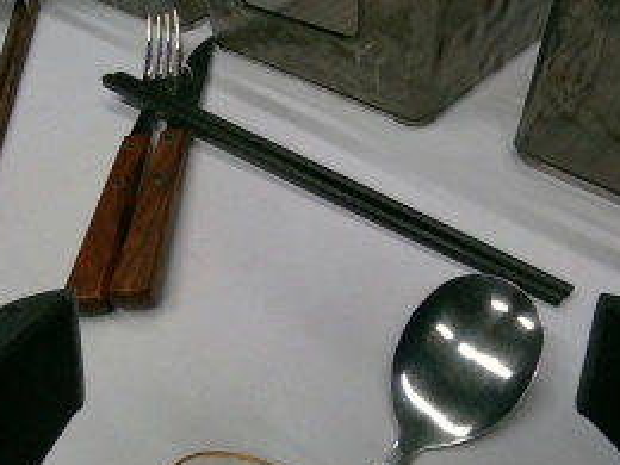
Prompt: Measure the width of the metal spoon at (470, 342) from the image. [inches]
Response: about 1.3in

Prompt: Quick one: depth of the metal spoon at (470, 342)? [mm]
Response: about 141mm

